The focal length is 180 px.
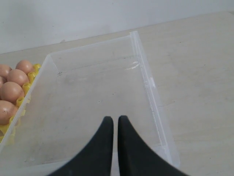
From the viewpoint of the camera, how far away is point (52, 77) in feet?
1.61

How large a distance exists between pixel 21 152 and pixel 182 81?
337 mm

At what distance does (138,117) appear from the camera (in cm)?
33.3

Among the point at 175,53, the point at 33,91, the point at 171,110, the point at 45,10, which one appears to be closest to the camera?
the point at 171,110

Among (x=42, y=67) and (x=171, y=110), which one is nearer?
(x=171, y=110)

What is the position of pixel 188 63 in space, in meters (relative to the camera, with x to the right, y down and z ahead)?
(0.171, -0.039, 0.431)

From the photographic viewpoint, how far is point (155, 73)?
426 mm

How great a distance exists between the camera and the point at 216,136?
10.87 inches

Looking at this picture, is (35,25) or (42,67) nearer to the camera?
(42,67)

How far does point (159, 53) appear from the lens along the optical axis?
49.5 cm

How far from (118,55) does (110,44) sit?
4.1 cm

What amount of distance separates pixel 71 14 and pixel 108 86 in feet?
1.14

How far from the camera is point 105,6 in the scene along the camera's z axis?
2.027 ft

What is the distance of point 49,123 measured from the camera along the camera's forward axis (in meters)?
0.36

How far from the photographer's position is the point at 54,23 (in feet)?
2.13

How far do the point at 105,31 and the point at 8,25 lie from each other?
34.6cm

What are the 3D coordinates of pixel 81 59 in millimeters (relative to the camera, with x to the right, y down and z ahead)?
(-100, -60, 517)
